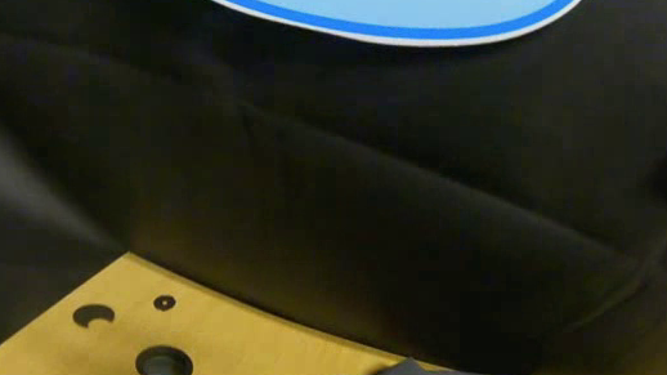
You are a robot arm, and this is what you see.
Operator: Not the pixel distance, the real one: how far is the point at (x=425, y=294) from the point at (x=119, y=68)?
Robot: 31.8 cm
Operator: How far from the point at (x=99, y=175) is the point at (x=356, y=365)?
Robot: 34.3 cm
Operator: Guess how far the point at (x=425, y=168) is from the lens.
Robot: 25.1 cm
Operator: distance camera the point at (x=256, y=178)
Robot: 29.6 cm
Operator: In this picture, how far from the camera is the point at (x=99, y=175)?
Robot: 34.8 cm
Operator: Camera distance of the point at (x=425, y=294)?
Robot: 32.8 cm
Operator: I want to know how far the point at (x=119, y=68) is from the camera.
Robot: 26.8 cm
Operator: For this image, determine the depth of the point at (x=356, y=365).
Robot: 40.6 cm
